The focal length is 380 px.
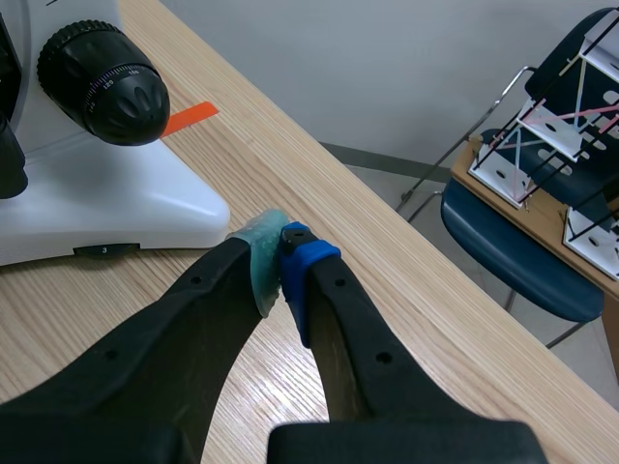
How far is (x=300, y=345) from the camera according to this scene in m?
0.302

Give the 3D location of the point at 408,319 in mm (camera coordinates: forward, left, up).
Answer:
(343, -84, -81)

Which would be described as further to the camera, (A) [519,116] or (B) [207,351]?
(A) [519,116]

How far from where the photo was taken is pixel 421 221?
1.426m

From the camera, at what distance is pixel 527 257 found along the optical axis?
0.875 metres

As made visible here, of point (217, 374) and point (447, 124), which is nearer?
point (217, 374)

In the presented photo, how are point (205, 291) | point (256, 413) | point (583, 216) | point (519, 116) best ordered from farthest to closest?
point (583, 216)
point (519, 116)
point (256, 413)
point (205, 291)

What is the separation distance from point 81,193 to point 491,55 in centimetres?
116.3

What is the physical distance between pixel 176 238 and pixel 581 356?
1.626 metres

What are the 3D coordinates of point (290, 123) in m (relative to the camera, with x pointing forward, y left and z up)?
(0.433, 0.029, 0.122)

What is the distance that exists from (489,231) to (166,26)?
0.770 m

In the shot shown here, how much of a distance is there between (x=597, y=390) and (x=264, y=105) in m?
1.564

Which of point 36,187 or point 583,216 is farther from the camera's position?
point 583,216

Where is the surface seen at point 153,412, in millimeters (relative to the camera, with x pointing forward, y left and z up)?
(68, 29, -33)

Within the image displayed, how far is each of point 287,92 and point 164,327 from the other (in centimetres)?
117.7

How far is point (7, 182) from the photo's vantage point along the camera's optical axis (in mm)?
194

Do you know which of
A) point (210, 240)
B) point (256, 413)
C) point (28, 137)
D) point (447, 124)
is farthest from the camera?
point (447, 124)

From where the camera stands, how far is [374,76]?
1.155m

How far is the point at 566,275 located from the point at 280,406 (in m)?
0.870

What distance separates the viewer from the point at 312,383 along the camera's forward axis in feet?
0.951

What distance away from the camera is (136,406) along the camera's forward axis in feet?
0.205

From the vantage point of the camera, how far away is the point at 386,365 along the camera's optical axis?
2.57 inches

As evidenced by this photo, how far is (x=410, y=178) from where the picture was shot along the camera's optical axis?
154.0 centimetres
